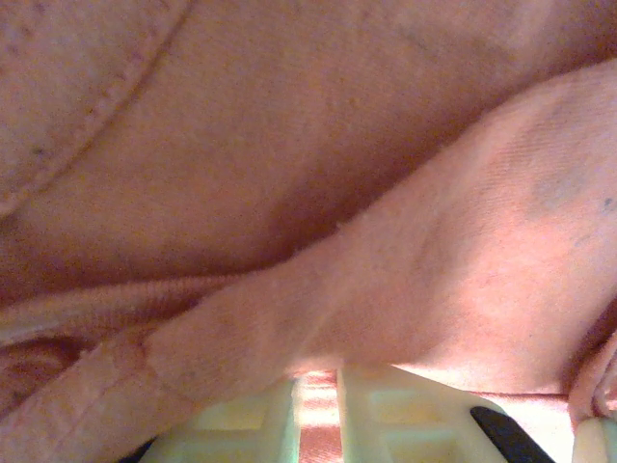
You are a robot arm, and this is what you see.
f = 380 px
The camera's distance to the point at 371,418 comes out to 6.7 centimetres.
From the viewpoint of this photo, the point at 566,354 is 11.2 centimetres away.
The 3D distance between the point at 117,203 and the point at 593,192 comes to 9.2 centimetres.
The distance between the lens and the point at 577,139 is 7.0 centimetres.
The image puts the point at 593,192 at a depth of 7.8 centimetres.
